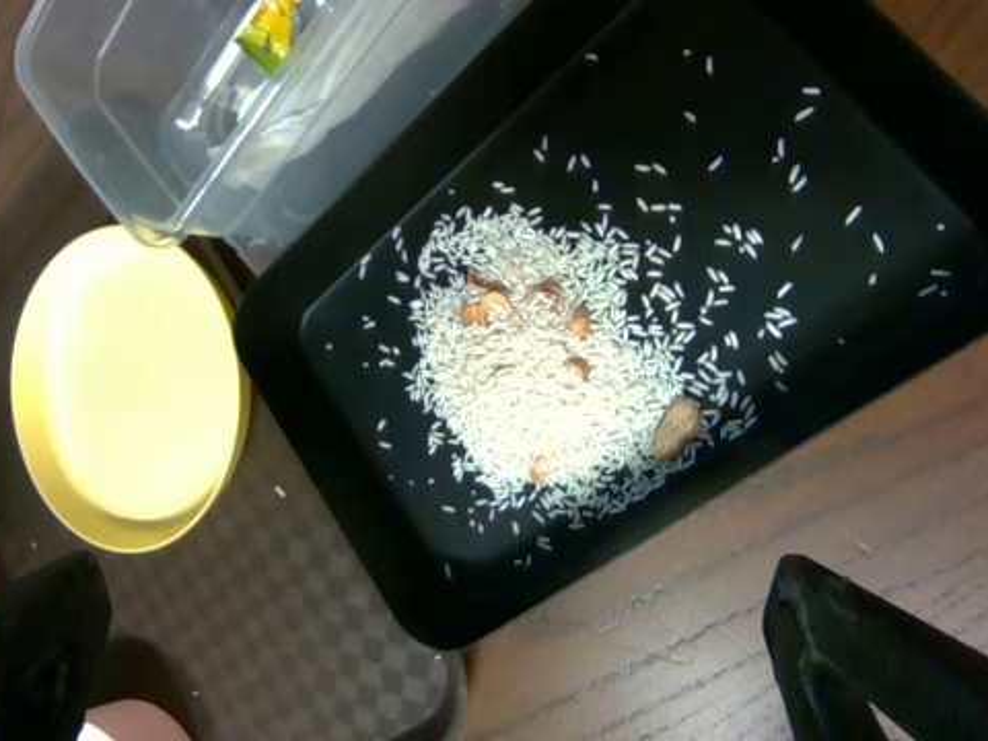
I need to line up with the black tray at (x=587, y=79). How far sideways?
0.066 meters to the right to line up with the black tray at (x=587, y=79).
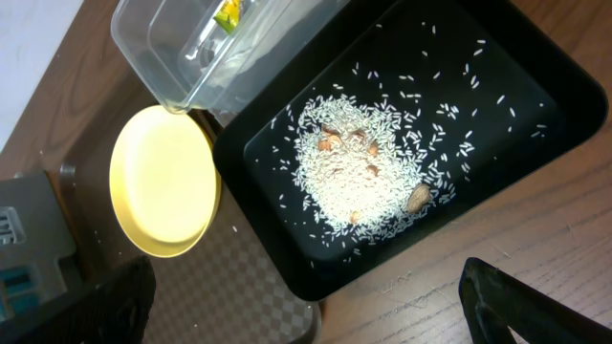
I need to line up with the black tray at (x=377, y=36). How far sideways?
0.066 meters to the right to line up with the black tray at (x=377, y=36).
